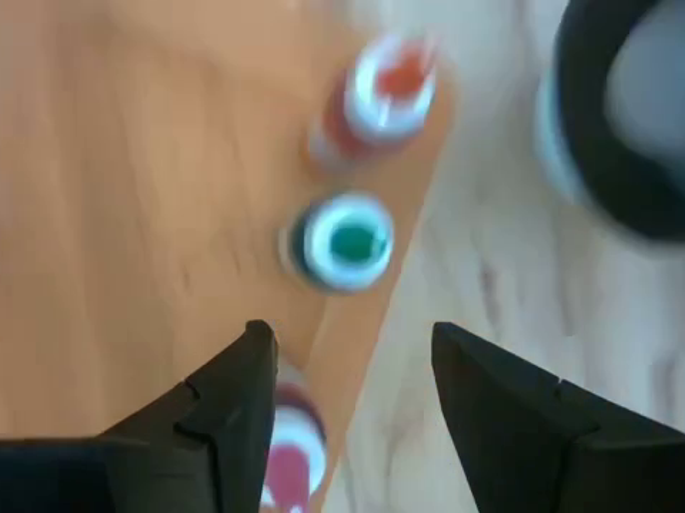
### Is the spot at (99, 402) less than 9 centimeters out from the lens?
No.

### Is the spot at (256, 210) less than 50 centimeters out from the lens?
Yes.

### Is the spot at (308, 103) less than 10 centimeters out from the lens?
No.

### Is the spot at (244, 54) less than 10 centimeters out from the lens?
No.

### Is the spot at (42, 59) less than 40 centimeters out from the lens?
Yes.

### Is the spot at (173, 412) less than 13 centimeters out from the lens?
Yes.

